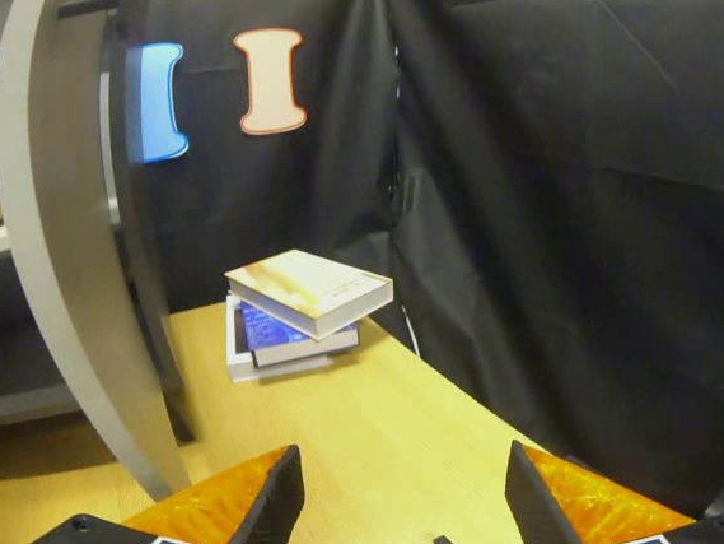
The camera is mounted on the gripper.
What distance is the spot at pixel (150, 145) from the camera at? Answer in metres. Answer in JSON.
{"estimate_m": 0.657}
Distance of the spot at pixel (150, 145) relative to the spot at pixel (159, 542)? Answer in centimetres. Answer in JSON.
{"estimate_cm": 77.0}
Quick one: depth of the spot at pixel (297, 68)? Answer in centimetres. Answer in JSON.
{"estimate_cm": 82.6}
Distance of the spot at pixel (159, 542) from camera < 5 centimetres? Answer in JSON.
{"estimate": false}
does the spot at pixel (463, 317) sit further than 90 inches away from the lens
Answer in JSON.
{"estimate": false}
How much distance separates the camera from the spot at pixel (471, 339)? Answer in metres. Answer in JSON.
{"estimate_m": 0.877}
